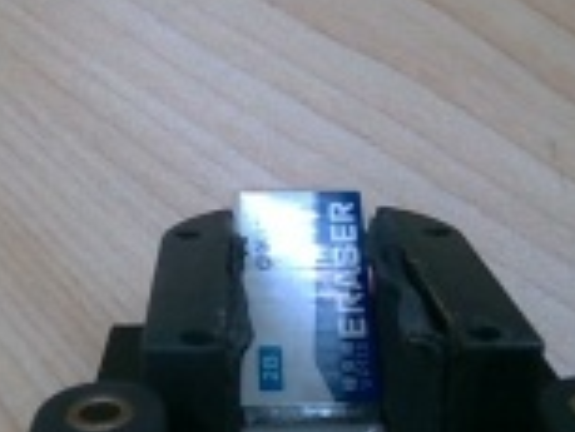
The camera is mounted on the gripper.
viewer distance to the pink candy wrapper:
Pink candy wrapper not visible
